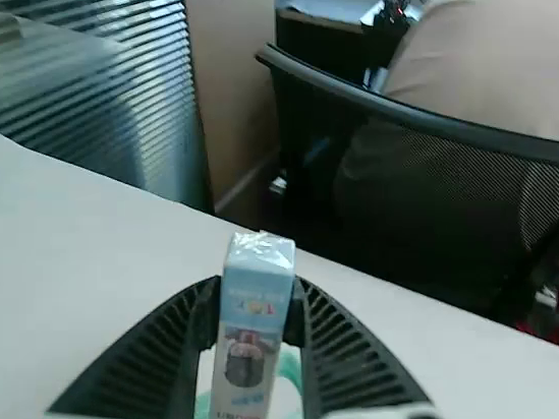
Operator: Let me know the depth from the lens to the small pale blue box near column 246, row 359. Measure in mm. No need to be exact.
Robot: 133 mm
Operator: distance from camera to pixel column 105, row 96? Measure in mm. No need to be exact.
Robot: 991 mm
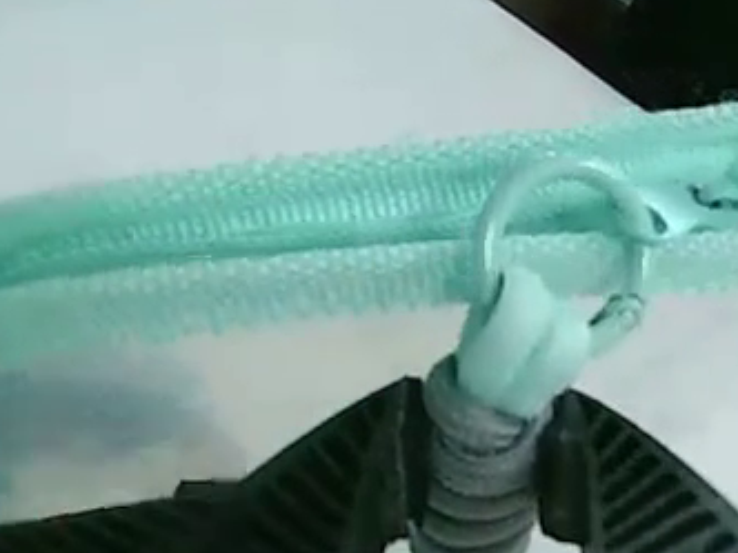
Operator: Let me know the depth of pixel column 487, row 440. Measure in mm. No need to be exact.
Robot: 126 mm
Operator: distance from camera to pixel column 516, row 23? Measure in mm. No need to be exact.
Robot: 507 mm
